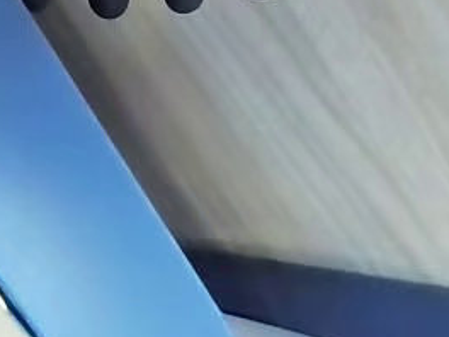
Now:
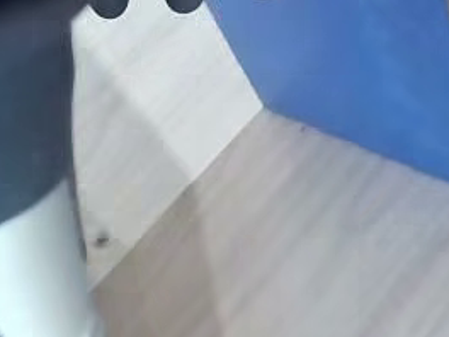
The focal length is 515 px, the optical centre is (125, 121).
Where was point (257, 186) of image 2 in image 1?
out of view
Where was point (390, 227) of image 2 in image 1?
out of view
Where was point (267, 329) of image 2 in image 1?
out of view
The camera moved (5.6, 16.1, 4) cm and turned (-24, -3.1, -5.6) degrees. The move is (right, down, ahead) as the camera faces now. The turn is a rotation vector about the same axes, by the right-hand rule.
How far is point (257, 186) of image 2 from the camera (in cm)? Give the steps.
In image 1: out of view, so can't triangulate
Estimated depth ≈ 42.9 cm
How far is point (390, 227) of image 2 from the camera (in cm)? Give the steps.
In image 1: out of view, so can't triangulate
Estimated depth ≈ 34.4 cm
